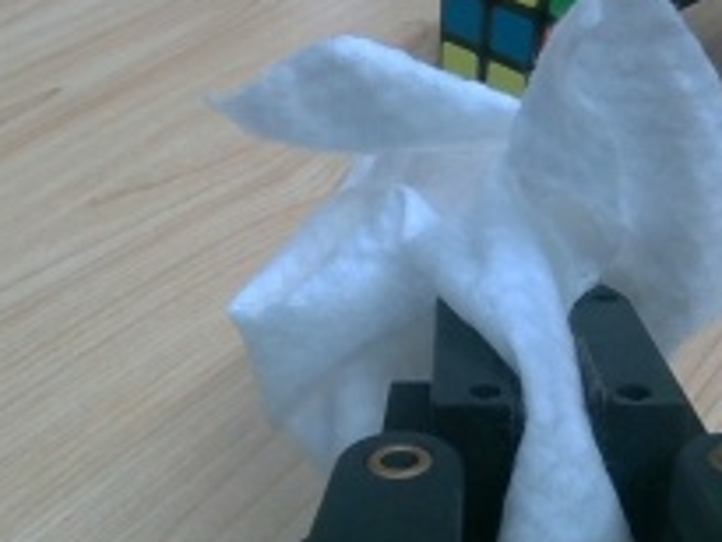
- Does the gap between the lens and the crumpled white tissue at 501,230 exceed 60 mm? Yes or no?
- Yes.
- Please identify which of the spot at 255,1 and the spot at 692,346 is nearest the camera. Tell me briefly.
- Should be the spot at 692,346.
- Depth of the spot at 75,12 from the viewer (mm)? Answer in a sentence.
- The depth is 308 mm.
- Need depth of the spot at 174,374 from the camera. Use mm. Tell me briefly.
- Depth: 191 mm.
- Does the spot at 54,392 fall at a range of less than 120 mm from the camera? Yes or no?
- No.
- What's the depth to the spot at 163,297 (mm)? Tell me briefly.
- 209 mm from the camera.
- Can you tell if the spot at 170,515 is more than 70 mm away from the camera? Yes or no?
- Yes.
